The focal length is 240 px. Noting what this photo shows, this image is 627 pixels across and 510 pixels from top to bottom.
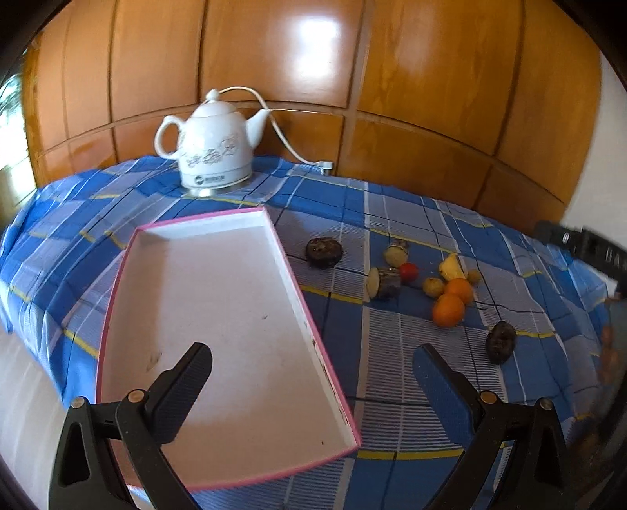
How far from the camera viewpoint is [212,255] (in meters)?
0.275

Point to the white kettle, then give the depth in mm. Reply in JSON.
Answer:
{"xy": [214, 151], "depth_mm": 346}

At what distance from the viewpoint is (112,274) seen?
23.5 cm

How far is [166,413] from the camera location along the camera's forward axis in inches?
2.37

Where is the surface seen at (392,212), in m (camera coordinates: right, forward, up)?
(0.153, 0.426, 0.116)

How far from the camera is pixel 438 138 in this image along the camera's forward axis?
438mm

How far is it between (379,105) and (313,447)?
1.916 feet

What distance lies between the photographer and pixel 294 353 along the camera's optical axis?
198mm

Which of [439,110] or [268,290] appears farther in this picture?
[439,110]

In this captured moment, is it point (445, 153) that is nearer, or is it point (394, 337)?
point (394, 337)

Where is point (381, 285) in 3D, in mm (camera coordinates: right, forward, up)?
(72, 240, -12)

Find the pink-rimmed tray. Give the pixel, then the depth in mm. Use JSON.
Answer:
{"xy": [118, 298], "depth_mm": 187}

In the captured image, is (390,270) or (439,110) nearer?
(390,270)

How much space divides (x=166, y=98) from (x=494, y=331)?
837mm

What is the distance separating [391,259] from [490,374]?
19.4cm

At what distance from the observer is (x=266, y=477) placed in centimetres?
10.8

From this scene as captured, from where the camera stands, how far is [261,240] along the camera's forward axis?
30.3 cm

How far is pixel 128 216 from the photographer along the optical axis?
309 mm

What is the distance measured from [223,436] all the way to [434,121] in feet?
2.087
